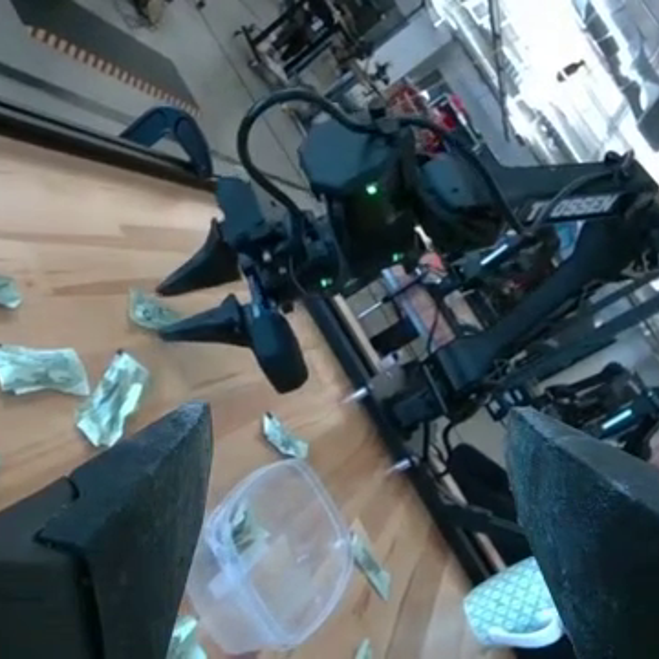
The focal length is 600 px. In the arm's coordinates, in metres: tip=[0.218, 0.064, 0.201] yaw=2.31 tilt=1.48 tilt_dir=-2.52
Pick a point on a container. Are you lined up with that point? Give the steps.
Container: at (270, 575)
Spot straight below the gripper: left of the picture
Gap right in the picture ≈ 0.183 m
Gap up in the picture ≈ 0.182 m
Picture right, in the arm's axes = (cos(yaw), sin(yaw)) = (cos(2.31), sin(2.31)) = (-0.674, 0.739)
Picture up, in the arm's axes = (-sin(yaw), cos(yaw)) = (-0.739, -0.674)
Move = gap right * picture right + gap up * picture up = 0.183 * (-0.674, 0.739) + 0.182 * (-0.739, -0.674) = (-0.258, 0.013) m
Target = tip + move = (0.218, 0.064) + (-0.258, 0.013) = (-0.040, 0.077) m
Distance to move = sqrt((-0.258)^2 + 0.013^2) = 0.258 m
Lined up (within 0.02 m)? 0.258 >= 0.02, so no
